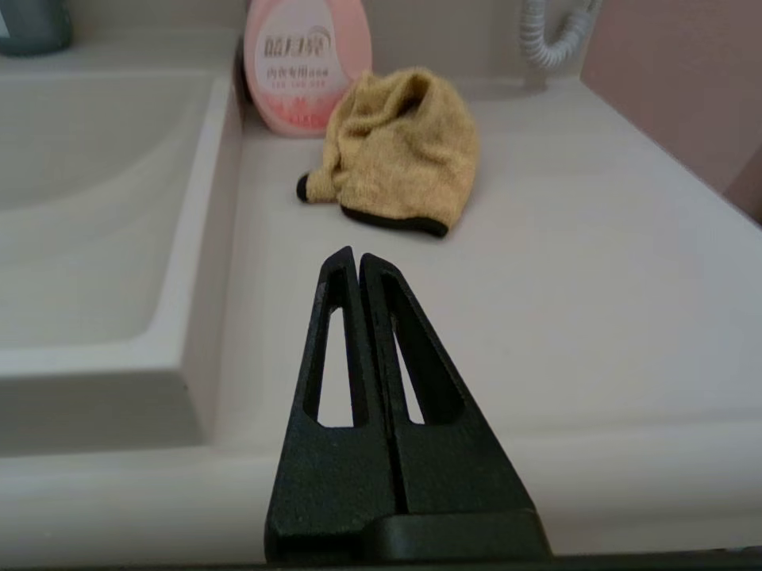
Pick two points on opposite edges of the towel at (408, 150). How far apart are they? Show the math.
Actual span ≈ 12.2 cm
Edges: (328, 122), (474, 173)
Apparent span = √((474 − 328)² + (173 − 122)²) = 155 px
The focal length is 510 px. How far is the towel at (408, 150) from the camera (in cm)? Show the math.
Depth = focal length × actual span / apparent span = 510 × 12.2 / 155 = 40.1 cm
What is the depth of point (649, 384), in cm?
26.2
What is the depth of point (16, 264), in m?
0.419
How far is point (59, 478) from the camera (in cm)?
22.3
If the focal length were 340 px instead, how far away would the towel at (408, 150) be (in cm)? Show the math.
Depth = focal length × actual span / apparent span = 340 × 12.2 / 155 = 26.8 cm
